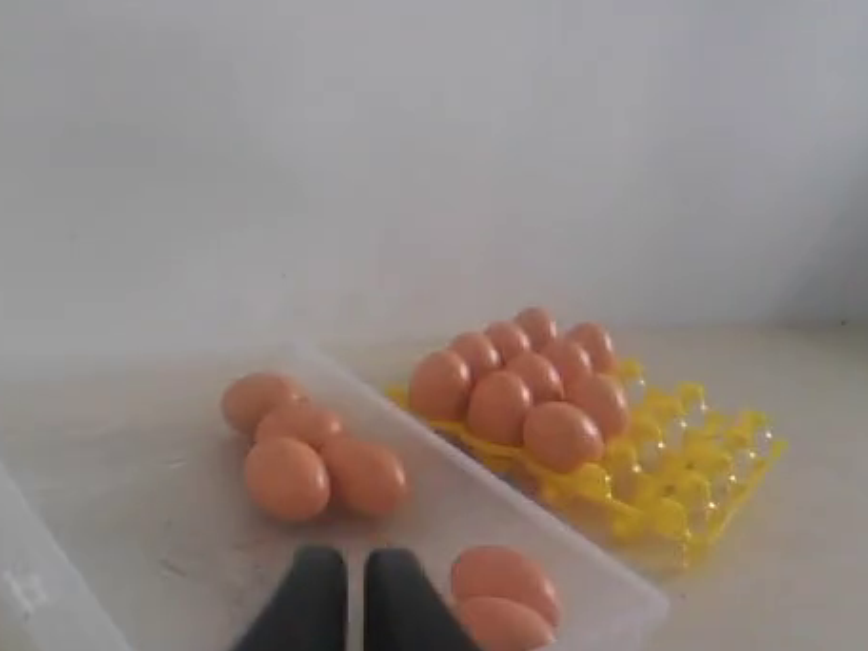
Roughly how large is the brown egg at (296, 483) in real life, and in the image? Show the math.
Physical size ≈ 5.3 cm
Endpoints: (246, 458), (327, 499)
Size in the image = √((327 − 246)² + (499 − 458)²) = 91 px
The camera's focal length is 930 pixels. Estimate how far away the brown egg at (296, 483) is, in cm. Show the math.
Depth = focal length × physical size ÷ size in the image = 930 × 5.3 ÷ 91 = 54.2 cm
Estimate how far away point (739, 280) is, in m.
0.90
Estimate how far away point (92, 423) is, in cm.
59.4
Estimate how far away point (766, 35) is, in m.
0.77
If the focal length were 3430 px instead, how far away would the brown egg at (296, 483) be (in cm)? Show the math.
Depth = focal length × physical size ÷ size in the image = 3430 × 5.3 ÷ 91 = 199.8 cm
